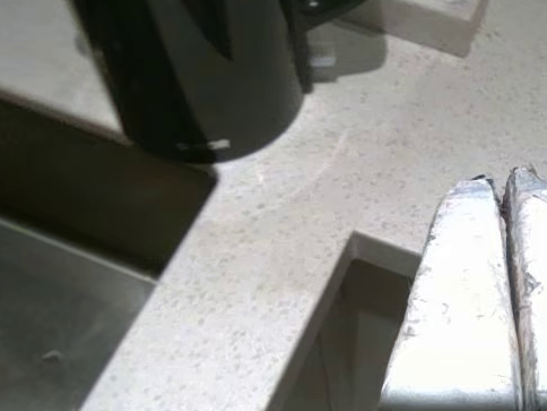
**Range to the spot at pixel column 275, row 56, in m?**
0.468 metres

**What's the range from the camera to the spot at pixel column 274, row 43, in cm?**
46.1 centimetres

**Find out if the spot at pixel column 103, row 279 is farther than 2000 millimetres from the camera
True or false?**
false

